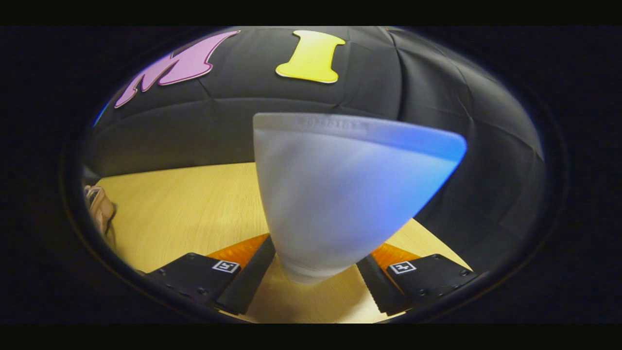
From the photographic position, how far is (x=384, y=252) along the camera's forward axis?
0.328 ft

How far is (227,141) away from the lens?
32.8cm

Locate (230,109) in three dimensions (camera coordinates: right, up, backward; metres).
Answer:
(-0.194, 0.210, -0.260)

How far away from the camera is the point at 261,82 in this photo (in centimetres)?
23.6

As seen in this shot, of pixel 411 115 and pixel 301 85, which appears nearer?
pixel 301 85

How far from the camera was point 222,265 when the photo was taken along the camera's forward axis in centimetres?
6.6

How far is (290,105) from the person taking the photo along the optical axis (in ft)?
1.069

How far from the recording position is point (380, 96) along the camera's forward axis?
38.4 cm

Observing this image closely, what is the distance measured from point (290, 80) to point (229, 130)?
21.1 centimetres

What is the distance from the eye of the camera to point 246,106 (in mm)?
274

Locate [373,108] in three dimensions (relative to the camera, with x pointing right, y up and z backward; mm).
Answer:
(225, 321, -420)

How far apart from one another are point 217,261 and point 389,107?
2.214 feet

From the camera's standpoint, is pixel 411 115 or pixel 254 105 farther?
pixel 411 115

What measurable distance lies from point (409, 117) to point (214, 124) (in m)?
0.709

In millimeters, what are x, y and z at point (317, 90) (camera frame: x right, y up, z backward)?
(15, 296, -313)

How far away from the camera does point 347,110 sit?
395 millimetres

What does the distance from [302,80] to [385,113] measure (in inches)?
14.22

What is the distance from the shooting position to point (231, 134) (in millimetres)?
315

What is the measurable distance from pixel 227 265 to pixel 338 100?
1.561ft

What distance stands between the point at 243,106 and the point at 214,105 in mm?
78
